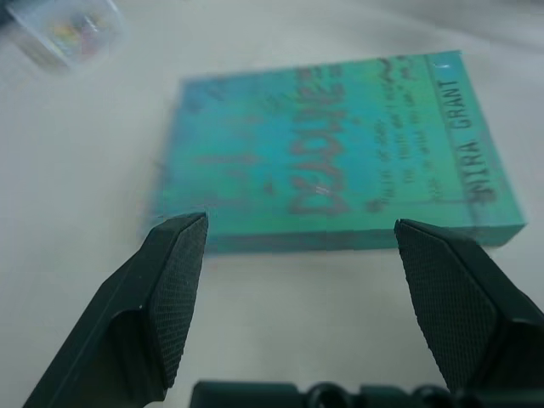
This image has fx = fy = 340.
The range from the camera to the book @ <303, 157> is 24.2 centimetres.
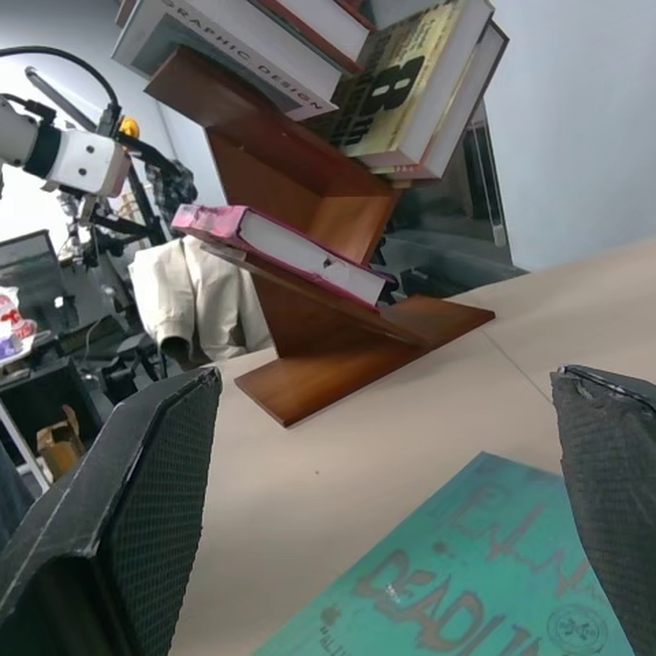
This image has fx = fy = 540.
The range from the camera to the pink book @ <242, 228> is 44.9 centimetres.
